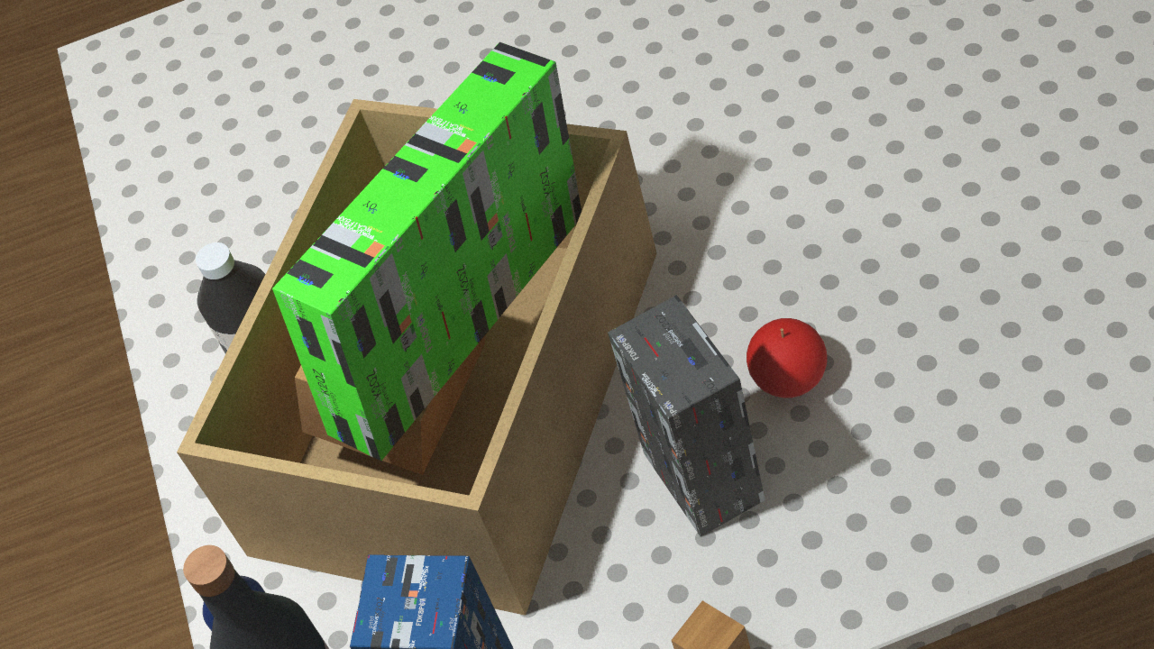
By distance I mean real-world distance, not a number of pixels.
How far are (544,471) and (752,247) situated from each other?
325 millimetres

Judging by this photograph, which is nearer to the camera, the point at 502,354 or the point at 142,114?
the point at 502,354

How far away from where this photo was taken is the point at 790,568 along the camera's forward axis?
1.48 meters

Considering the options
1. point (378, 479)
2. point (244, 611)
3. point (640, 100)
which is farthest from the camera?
point (640, 100)

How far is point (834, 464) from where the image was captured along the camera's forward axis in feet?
5.03

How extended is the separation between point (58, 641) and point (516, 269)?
4.125 feet

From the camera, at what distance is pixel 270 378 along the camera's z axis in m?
1.56

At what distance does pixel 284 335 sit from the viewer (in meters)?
1.57

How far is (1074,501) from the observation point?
1.47 meters

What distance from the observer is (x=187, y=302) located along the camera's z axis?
1774mm

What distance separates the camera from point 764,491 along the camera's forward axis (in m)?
1.53

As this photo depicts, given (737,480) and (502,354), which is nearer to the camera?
(737,480)

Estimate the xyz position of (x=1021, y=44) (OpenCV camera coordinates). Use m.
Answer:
(0.427, -0.269, 1.768)

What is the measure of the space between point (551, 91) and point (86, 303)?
157.0 cm

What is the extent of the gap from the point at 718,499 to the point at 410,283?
0.31 m

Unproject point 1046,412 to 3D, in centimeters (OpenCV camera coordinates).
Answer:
(38.9, 7.3, 152.5)

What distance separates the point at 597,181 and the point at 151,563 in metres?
1.25

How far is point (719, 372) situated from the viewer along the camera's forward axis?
1389 millimetres

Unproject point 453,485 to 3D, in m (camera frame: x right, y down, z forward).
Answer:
(-0.107, 0.139, 1.589)

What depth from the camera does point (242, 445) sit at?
5.020 feet

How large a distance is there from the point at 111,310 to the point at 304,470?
58.78 inches

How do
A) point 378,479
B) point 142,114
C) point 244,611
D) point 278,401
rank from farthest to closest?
point 142,114 > point 278,401 > point 378,479 > point 244,611

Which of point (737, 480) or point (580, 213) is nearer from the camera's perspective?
point (737, 480)
